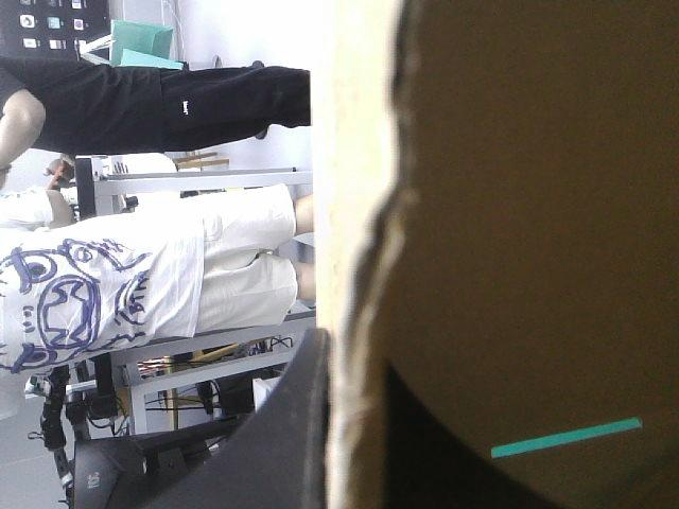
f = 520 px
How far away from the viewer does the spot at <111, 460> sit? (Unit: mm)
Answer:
1947
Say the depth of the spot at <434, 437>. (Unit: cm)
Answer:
7.4
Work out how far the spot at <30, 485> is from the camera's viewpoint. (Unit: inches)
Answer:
109.1
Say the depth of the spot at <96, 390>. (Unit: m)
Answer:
2.668
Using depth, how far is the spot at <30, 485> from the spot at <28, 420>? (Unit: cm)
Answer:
33.9
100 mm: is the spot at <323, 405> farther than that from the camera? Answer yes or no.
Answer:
no
